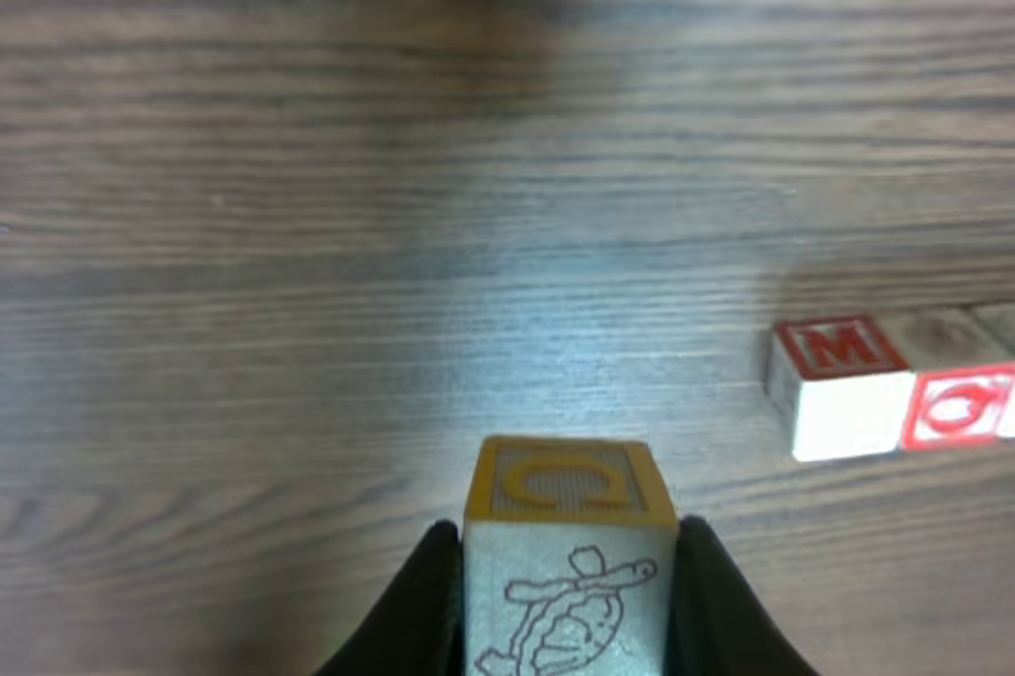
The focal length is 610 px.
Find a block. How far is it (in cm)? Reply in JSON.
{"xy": [569, 518], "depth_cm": 8.2}
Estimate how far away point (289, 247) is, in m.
0.17
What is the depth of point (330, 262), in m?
0.18
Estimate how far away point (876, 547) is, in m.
0.26
